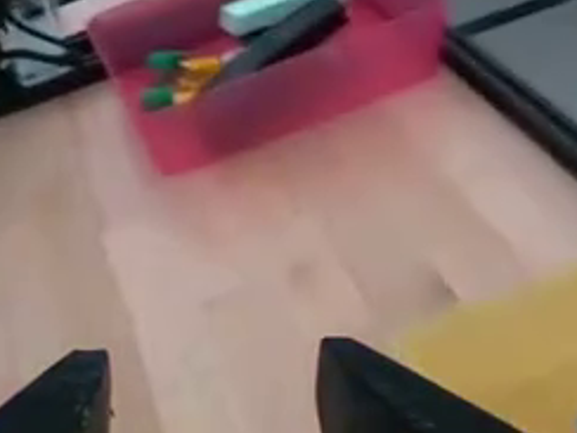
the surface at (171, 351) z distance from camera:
46.8 cm
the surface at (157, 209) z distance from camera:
56.9 cm
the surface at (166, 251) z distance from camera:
53.3 cm
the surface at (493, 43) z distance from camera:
220.4 cm
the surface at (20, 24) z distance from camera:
70.0 cm
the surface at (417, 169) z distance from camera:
56.3 cm
